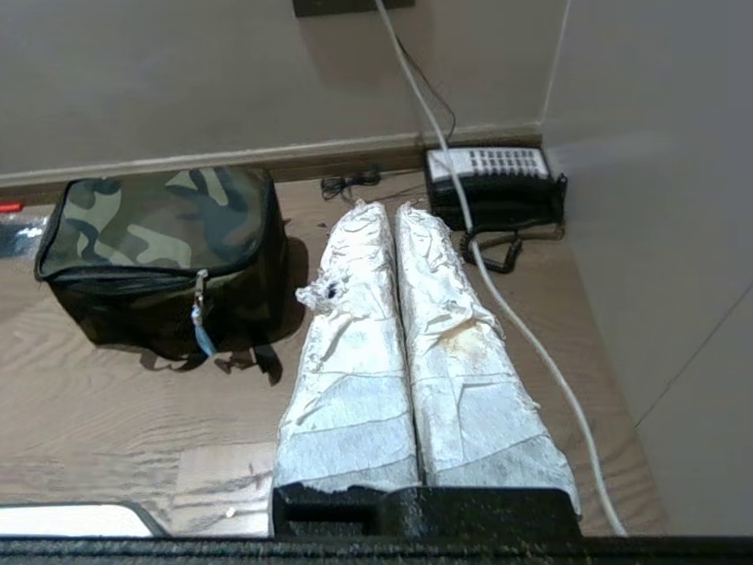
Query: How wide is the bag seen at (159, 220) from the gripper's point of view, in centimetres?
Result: Best guess: 33.5 centimetres.
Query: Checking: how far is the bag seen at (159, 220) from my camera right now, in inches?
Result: Looks like 30.1 inches.
